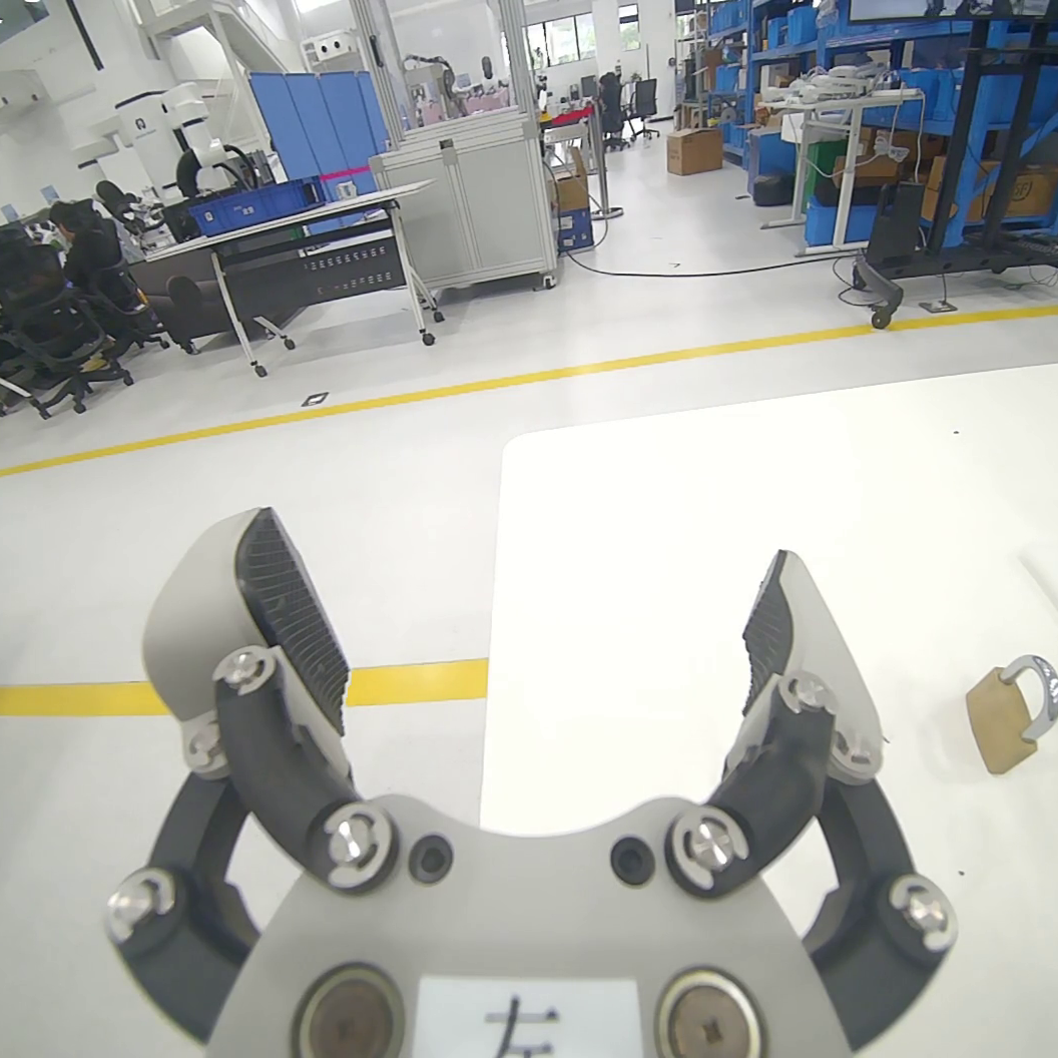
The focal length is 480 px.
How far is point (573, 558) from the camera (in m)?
0.378
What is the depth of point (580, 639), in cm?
32.7
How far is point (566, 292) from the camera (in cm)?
304.4
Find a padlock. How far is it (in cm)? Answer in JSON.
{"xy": [1009, 714], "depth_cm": 22.1}
